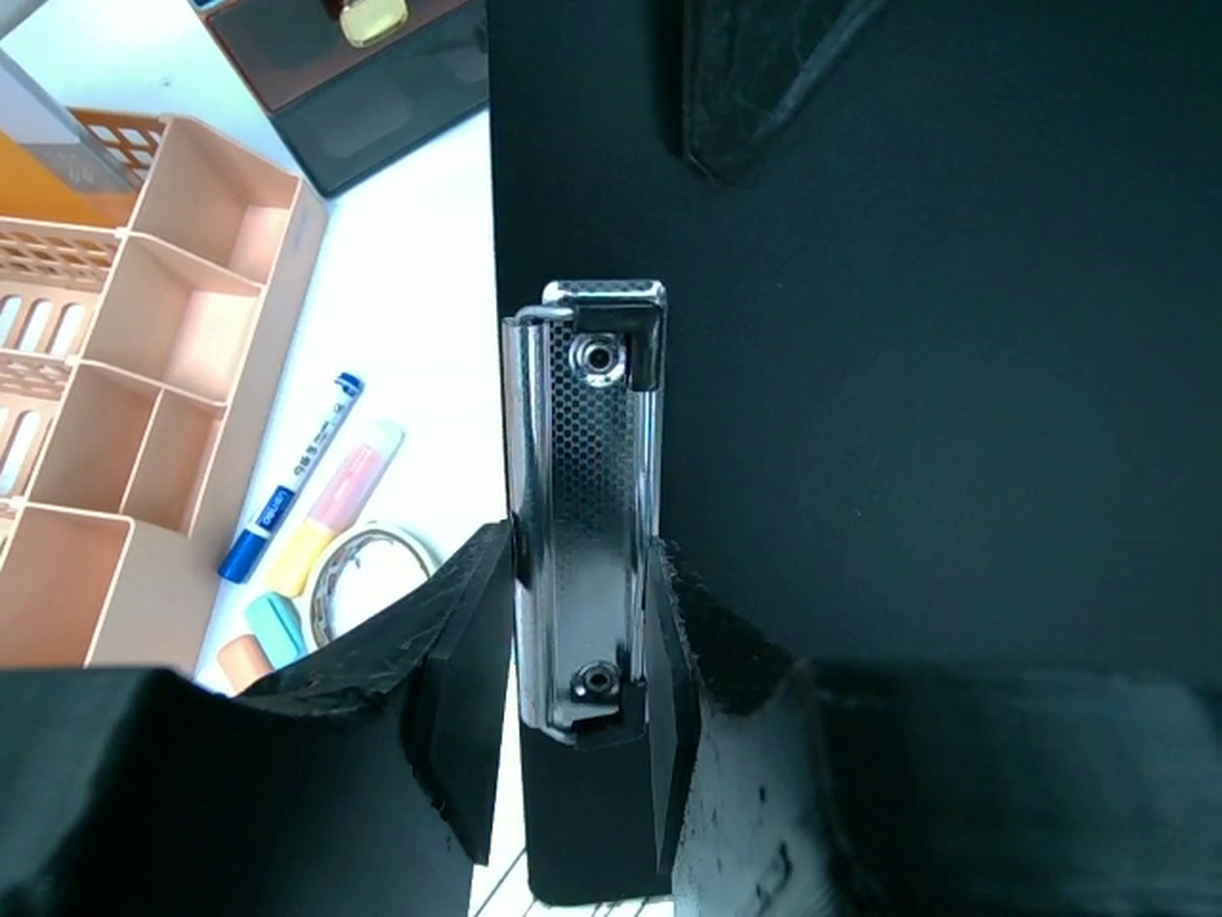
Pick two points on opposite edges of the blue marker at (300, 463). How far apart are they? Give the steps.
Physical size ≈ 14.2 cm
Edges: (229, 579), (354, 376)
Size in the image = √((354 − 229)² + (579 − 376)²) = 238 px
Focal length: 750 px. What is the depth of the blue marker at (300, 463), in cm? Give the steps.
Distance = focal length × physical size / size in the image = 750 × 14.2 / 238 = 44.7 cm
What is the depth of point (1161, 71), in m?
0.137
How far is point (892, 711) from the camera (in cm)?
3.3
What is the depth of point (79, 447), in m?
0.399
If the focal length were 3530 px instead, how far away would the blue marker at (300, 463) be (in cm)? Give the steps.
Distance = focal length × physical size / size in the image = 3530 × 14.2 / 238 = 210.6 cm
